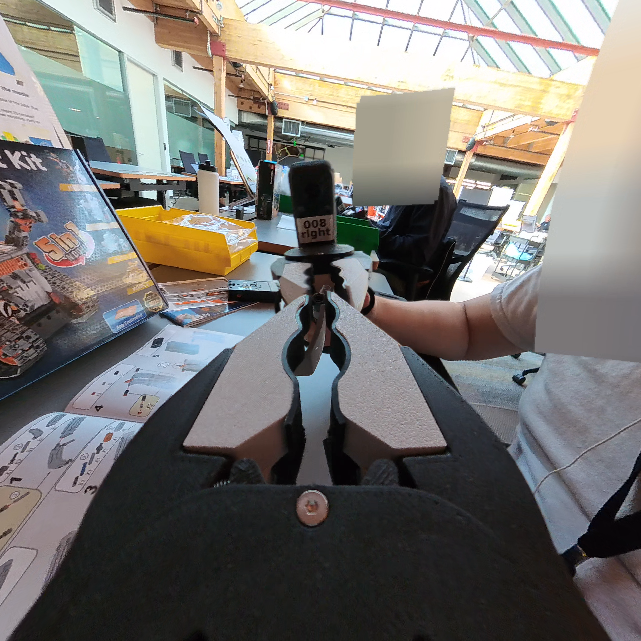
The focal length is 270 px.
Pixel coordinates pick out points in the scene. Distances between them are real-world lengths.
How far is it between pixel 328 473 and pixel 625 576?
8.51 inches

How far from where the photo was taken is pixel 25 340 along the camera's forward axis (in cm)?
25.1

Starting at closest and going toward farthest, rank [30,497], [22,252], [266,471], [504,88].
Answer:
[266,471], [30,497], [22,252], [504,88]

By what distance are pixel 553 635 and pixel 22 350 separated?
1.219ft

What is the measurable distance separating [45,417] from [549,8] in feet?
24.361

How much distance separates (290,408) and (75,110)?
6.342 meters

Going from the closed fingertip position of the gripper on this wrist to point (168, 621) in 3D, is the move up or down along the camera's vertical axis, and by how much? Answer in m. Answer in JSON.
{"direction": "down", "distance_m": 0.057}

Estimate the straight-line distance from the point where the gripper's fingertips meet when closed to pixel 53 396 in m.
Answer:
0.307

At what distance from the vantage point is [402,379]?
82mm

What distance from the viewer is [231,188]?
15.091 ft

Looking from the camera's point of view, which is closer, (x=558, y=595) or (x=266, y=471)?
(x=558, y=595)

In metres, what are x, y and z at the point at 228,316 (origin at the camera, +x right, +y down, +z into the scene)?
(-0.162, -0.006, 0.473)

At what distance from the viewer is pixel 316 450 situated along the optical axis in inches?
10.49

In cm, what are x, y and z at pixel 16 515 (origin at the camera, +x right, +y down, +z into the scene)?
(-20.0, 12.8, 17.7)

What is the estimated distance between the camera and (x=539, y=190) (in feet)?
16.398

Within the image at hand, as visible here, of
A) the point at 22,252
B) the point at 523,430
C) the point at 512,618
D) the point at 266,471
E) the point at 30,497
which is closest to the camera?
the point at 512,618

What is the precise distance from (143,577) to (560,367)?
0.371m

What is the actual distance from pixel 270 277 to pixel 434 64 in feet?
21.072

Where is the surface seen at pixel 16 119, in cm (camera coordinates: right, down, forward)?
(-40.3, -26.7, 35.7)

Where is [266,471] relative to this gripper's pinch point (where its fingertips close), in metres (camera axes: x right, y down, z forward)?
(-0.014, 0.057, -0.078)

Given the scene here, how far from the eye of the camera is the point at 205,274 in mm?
630

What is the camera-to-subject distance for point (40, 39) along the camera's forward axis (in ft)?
11.836

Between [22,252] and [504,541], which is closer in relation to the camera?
[504,541]

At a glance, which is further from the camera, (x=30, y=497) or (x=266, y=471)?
(x=30, y=497)

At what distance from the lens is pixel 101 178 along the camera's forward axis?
2.069 m

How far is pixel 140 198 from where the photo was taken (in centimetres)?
271.2

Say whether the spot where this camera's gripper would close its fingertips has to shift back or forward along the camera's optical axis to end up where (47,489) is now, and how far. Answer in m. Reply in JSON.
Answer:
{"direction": "forward", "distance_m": 0.037}
